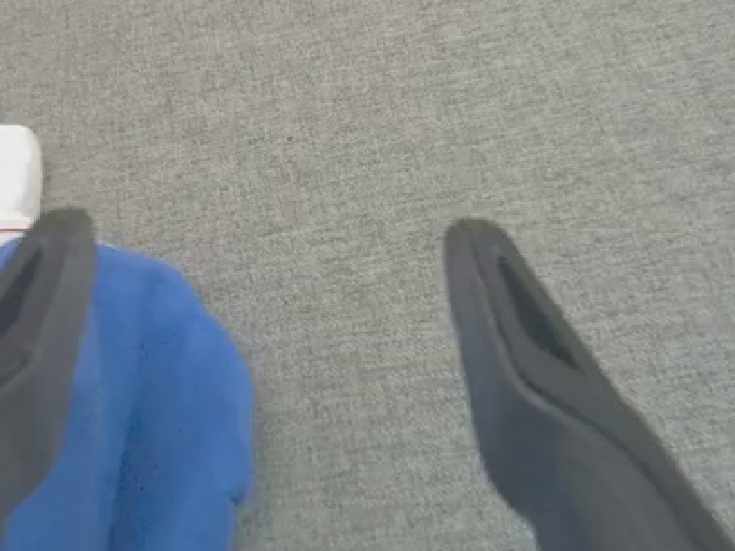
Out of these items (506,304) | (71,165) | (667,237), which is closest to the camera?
(506,304)

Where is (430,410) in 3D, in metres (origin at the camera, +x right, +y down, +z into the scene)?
(0.012, 0.025, 0.175)

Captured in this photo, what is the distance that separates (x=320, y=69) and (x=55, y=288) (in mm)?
132

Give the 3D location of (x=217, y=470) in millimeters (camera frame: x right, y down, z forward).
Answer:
(-26, 34, 161)

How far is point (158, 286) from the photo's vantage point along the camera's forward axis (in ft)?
0.544

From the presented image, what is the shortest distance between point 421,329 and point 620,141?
0.058m

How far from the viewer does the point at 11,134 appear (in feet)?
0.677

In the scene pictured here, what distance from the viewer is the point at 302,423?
0.580ft

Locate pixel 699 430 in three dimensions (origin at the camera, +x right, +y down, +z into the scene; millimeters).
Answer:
(57, 26, 170)

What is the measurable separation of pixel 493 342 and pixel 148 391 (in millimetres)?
86

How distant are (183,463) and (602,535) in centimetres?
9.8

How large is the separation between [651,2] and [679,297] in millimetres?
71

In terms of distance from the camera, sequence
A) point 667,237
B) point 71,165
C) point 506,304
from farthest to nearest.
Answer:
point 71,165 → point 667,237 → point 506,304

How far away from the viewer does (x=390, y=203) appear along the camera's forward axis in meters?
0.193

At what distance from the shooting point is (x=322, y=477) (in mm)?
173

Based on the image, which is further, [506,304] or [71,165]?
[71,165]

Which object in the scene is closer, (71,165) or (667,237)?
(667,237)

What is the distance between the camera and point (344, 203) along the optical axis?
19.4 cm

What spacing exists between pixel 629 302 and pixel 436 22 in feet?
0.258

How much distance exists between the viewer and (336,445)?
6.88 inches

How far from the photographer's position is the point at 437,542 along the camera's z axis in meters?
0.167

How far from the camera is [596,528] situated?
7.8 cm
